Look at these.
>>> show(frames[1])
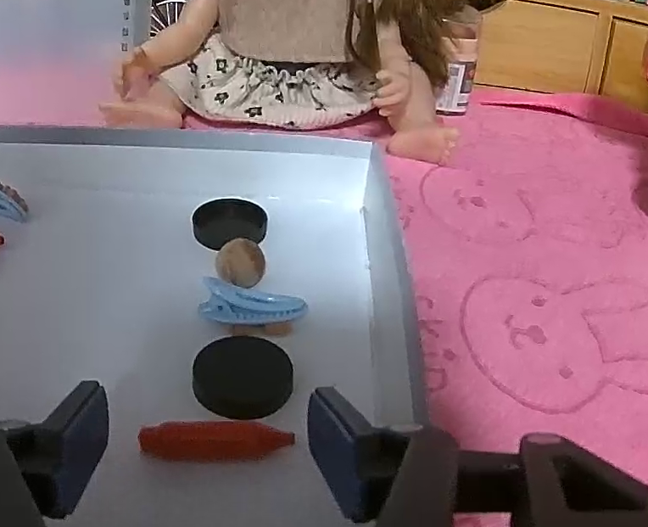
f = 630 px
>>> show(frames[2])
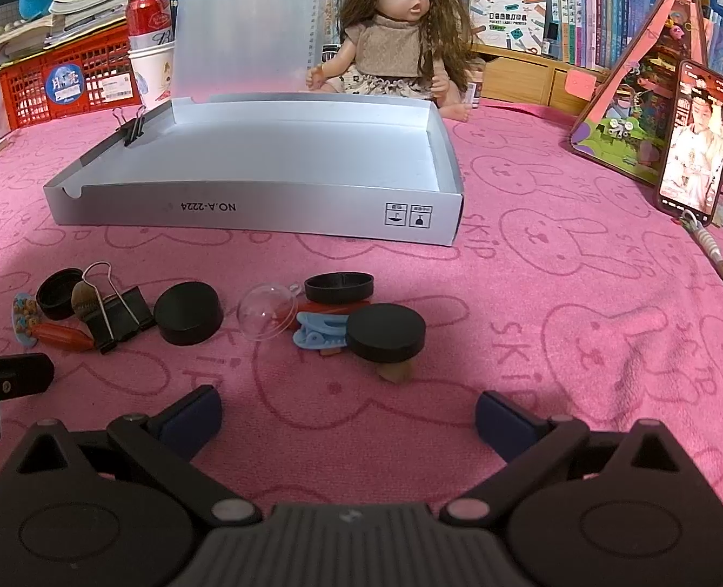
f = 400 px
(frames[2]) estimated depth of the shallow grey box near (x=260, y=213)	0.234 metres
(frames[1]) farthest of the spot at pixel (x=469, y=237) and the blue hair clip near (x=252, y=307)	the spot at pixel (x=469, y=237)
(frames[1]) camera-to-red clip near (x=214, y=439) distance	0.178 metres
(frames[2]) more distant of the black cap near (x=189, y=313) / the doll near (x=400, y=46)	the doll
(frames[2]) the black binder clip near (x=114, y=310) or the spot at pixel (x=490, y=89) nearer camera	the black binder clip near (x=114, y=310)
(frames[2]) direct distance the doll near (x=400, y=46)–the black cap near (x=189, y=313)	0.437 metres
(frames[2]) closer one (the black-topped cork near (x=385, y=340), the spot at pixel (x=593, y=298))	the black-topped cork near (x=385, y=340)
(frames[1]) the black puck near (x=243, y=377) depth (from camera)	0.204 metres
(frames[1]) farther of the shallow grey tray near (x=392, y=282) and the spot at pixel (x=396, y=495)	the shallow grey tray near (x=392, y=282)
